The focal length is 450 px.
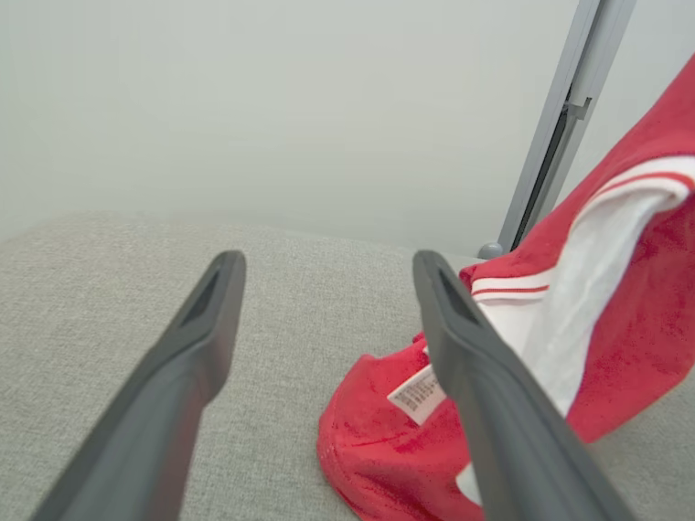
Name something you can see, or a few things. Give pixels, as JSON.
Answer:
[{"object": "garment", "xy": [628, 283]}]

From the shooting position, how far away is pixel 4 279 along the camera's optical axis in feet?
1.080

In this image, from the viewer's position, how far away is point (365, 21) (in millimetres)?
627

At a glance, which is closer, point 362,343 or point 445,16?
point 362,343

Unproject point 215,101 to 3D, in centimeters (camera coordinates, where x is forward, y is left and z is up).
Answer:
(68.9, 20.9, 25.2)

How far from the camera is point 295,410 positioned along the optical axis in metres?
0.251

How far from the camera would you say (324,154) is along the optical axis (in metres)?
0.727

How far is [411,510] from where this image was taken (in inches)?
7.84

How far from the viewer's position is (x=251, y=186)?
75.9 centimetres

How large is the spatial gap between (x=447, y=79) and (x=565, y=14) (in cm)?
18.4

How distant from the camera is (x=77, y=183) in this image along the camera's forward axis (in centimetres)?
76.6

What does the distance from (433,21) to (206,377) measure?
2.208ft

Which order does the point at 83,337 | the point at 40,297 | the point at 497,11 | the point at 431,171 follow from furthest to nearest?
1. the point at 431,171
2. the point at 497,11
3. the point at 40,297
4. the point at 83,337

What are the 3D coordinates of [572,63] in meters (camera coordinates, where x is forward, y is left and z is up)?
(0.650, -0.335, 0.295)

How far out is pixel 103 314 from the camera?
11.86 inches

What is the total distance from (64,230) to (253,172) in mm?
373

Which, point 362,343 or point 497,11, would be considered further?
point 497,11

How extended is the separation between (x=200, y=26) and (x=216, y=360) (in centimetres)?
69.1
